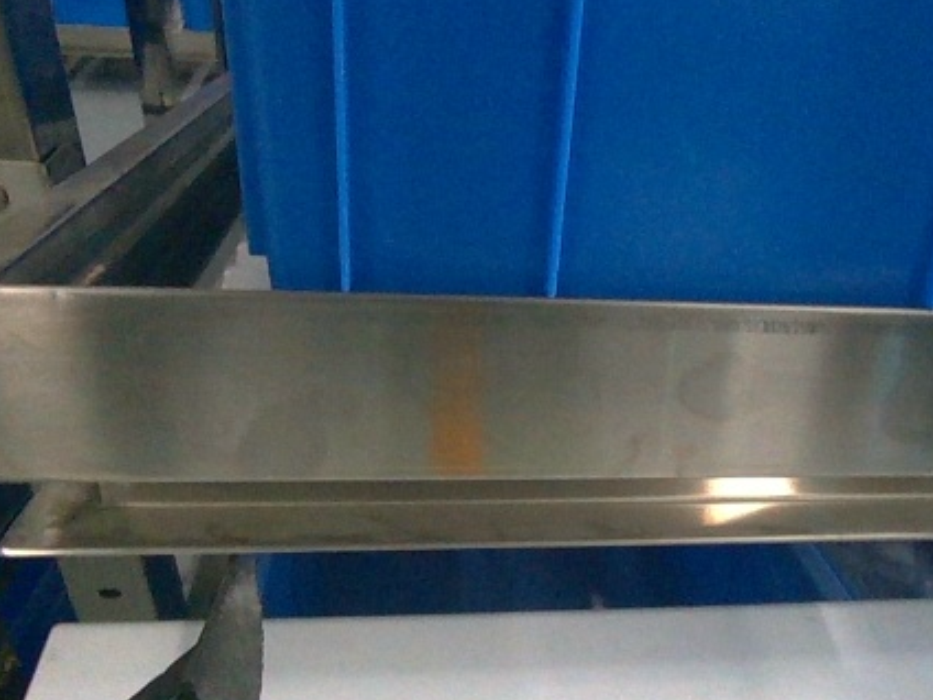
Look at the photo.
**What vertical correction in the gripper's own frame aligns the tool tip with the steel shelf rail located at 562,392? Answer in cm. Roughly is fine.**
Down by 6 centimeters.

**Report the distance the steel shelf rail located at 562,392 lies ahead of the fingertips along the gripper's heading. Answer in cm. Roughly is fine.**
Around 20 centimeters.

